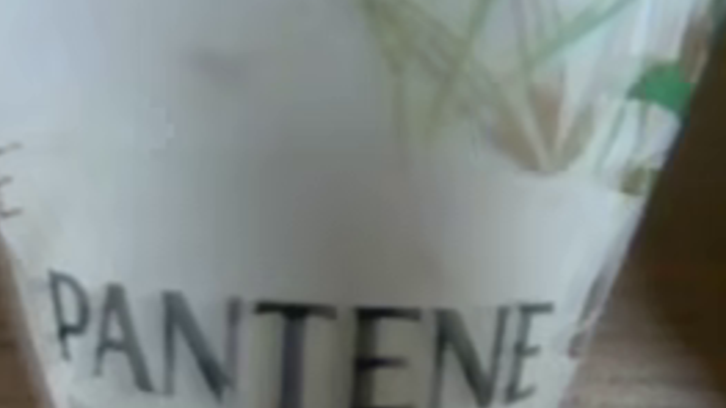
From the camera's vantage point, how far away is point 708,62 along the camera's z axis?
144 mm

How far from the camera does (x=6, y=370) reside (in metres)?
0.14

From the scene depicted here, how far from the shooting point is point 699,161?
14.8 cm

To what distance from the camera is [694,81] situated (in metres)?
0.14

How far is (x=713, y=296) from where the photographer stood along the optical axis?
155 millimetres

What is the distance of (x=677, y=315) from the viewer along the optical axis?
0.508 feet

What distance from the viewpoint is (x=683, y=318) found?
15.5cm

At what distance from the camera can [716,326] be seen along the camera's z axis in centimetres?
15.6

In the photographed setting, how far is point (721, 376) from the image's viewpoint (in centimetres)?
15.9
